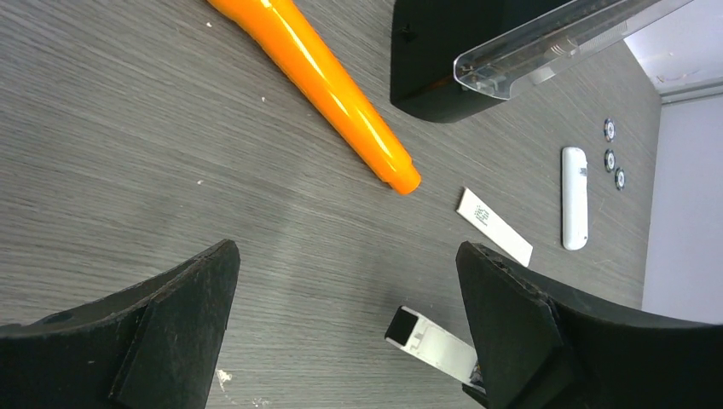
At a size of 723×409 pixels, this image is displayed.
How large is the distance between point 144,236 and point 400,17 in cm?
26.8

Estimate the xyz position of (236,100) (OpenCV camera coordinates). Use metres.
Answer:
(-0.083, -0.070, 0.245)

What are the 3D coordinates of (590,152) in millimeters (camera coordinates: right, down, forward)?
(359, -82, 574)

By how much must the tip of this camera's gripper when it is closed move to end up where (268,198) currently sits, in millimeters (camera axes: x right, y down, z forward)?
(-62, -23, 109)

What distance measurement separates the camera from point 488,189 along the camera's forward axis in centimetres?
41.2

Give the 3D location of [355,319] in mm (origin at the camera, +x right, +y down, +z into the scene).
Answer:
(-5, 94, 303)

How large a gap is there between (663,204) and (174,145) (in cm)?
91.0

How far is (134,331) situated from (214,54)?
210mm

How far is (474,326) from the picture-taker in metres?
0.131

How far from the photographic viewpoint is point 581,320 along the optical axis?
7.2 centimetres

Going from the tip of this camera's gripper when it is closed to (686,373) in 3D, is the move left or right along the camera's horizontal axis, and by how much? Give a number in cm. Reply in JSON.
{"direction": "right", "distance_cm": 5.1}

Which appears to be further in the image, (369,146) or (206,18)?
(369,146)

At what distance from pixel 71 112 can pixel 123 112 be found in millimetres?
24

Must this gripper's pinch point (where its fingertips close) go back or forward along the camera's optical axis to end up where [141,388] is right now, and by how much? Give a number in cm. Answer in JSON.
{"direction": "back", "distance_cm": 7.2}

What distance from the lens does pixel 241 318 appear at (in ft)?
0.810

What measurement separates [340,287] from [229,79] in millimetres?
172

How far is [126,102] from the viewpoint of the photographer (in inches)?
8.17

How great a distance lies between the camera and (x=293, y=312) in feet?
0.884

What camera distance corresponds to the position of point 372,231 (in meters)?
0.314

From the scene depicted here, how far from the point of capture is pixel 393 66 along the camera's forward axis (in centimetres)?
32.5

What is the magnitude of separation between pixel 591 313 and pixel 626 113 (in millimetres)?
758

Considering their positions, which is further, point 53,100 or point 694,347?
point 53,100

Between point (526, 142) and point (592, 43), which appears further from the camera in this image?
point (526, 142)

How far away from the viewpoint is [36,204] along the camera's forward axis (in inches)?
7.26

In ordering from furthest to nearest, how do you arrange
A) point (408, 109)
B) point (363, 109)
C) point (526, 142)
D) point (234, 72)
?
1. point (526, 142)
2. point (408, 109)
3. point (363, 109)
4. point (234, 72)

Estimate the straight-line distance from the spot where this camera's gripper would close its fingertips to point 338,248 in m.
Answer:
0.146

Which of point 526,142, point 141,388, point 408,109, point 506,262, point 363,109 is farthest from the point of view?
point 526,142
